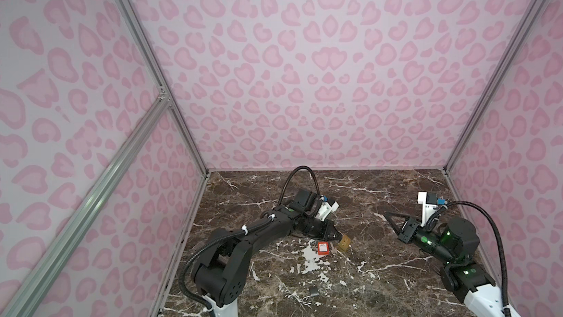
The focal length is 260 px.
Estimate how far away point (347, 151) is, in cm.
119.5
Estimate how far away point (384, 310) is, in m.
0.827
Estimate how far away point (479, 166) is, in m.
1.061
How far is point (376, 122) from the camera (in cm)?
108.1
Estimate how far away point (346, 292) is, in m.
0.865
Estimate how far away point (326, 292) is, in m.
0.864
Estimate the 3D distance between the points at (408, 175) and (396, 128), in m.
0.243
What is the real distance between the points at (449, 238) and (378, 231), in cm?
44.8
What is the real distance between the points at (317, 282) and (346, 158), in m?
0.593
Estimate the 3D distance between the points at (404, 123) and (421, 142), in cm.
14.4
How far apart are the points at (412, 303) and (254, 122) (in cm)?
89.9
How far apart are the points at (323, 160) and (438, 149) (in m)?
0.536
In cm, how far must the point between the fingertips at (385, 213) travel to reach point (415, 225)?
10.8
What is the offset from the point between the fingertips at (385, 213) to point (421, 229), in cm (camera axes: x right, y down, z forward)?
7.0, 3.4, -7.8
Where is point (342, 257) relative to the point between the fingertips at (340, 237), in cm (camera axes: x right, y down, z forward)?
1.4, 8.8, 7.6
